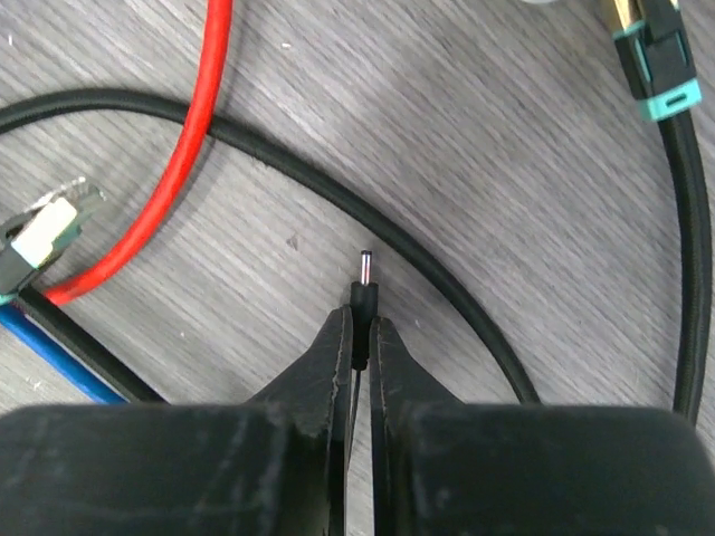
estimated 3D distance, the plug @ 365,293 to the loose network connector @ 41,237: 8.4 cm
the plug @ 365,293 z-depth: 14.0 cm
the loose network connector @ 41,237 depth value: 12.0 cm
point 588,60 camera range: 12.1 cm
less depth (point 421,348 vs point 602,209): point 602,209
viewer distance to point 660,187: 12.9 cm
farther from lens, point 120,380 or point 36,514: point 120,380
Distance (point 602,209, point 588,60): 4.0 cm
